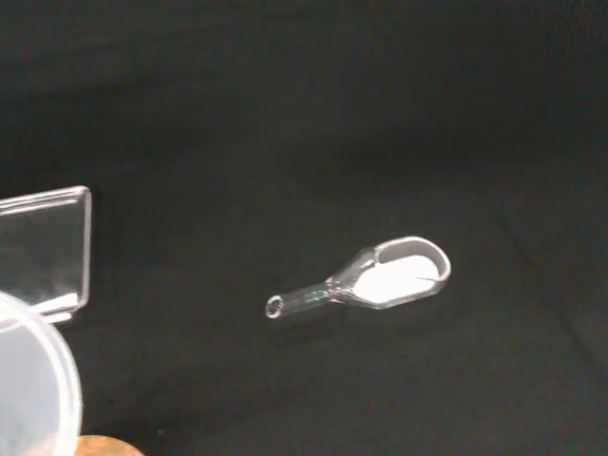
I'm trying to tell which is farther from the camera, the point at (472,421) or the point at (175,296).
The point at (175,296).
Need the closer of the point at (484,396) and the point at (376,152) to the camera.
The point at (484,396).
quick check: the point at (397,429) or the point at (10,156) closer to cam?
The point at (397,429).
what depth is the point at (306,294) at
33.2 centimeters.
